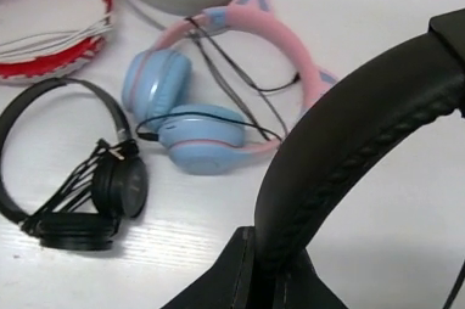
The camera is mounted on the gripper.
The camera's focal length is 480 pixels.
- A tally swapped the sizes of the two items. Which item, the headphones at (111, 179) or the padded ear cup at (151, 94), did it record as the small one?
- the headphones
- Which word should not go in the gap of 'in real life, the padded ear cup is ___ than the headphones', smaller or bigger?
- bigger
